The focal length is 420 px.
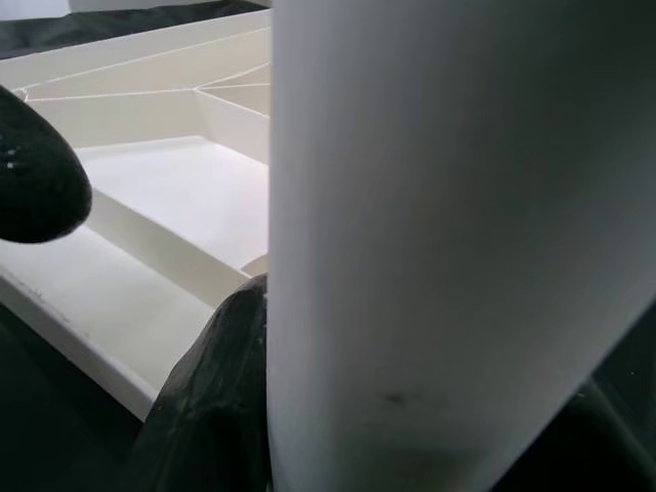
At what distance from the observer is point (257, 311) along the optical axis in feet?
0.23

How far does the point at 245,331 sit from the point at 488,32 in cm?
5.1

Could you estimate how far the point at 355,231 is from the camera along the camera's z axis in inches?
1.93

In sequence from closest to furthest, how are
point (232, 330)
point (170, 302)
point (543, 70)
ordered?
point (543, 70) → point (232, 330) → point (170, 302)

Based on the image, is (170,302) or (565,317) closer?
(565,317)

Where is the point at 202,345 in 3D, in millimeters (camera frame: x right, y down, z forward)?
(-20, 17, 66)

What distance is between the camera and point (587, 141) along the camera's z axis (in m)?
0.04

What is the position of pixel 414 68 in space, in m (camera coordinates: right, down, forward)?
(0.008, -0.017, 0.040)

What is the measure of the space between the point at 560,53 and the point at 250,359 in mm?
53

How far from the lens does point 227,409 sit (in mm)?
56

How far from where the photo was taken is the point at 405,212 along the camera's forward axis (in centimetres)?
4.6

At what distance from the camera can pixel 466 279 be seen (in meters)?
0.05

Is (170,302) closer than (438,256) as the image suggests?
No

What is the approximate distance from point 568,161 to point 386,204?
0.063 ft

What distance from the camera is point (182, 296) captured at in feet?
0.52

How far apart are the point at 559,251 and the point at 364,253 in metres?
0.02

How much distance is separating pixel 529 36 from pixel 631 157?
18 millimetres

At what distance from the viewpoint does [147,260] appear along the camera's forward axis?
17.0 centimetres

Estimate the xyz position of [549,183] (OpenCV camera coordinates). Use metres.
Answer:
(0.023, -0.006, 0.044)

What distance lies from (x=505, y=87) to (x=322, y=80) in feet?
0.06

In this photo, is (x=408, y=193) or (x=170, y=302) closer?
(x=408, y=193)

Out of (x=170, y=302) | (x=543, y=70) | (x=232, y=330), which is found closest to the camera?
(x=543, y=70)

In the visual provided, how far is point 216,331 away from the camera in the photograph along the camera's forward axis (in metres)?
0.07
